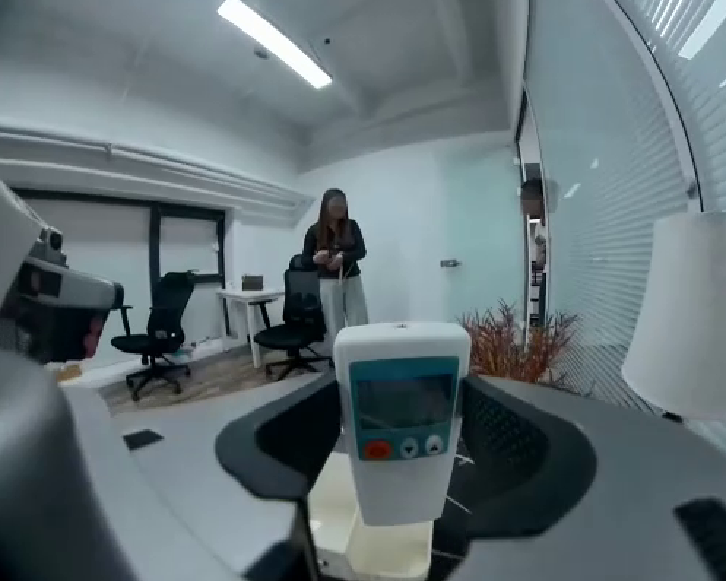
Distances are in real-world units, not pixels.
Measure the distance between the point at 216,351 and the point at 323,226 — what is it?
7.071ft

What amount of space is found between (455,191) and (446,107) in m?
1.183

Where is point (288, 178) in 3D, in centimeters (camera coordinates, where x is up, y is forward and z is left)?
(173.9, 324.5, 123.2)

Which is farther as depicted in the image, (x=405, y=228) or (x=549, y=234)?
(x=405, y=228)

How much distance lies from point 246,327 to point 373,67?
12.271ft

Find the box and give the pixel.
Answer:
(364, 540)

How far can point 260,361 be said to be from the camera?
2438 mm

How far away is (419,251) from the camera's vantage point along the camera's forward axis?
95.97 inches

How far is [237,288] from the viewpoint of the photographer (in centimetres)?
277.6

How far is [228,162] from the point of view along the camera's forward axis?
8.023 ft

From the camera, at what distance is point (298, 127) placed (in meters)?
3.173

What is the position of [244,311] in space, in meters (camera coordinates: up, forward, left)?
(-0.299, 2.890, 1.593)

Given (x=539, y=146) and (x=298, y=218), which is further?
(x=298, y=218)

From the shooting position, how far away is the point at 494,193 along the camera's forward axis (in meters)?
1.906

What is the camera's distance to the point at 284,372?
6.419 feet

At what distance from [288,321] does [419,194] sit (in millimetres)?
2023

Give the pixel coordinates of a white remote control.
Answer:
[396, 460]

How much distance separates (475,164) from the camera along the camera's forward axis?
197.0 centimetres

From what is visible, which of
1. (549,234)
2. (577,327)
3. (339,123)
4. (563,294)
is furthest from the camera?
(339,123)
